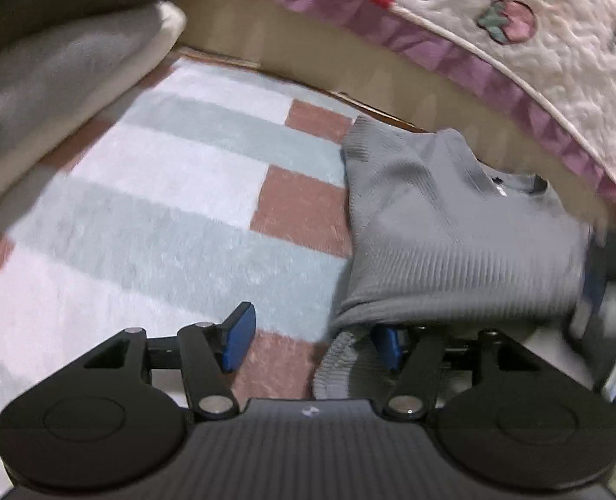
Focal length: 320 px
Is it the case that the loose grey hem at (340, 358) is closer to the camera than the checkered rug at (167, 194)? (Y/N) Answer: Y
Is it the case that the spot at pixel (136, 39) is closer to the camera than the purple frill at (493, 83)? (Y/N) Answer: Y
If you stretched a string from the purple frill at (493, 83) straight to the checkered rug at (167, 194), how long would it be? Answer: 38.4 cm
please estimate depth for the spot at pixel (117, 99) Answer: 22.8 cm
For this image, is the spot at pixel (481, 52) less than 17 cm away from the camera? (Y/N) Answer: N
